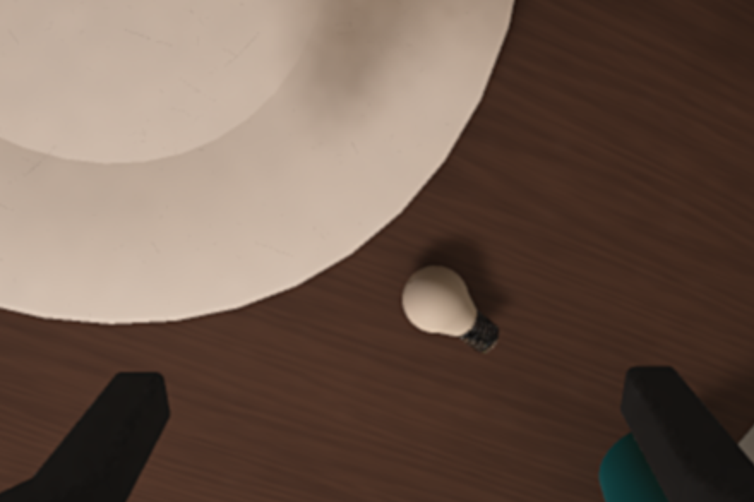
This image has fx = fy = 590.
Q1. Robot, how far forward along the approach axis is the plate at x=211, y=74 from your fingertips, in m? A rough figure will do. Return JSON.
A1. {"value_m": 0.08}

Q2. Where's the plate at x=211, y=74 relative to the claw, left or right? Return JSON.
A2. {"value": "left"}

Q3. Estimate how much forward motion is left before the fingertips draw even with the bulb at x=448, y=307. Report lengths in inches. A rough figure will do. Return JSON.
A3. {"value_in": 3}

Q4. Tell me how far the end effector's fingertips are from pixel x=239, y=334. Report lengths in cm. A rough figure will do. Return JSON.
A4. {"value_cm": 11}

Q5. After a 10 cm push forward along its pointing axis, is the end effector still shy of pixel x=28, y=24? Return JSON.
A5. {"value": false}

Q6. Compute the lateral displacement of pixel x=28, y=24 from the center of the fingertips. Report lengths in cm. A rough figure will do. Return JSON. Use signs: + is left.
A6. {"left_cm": 10}

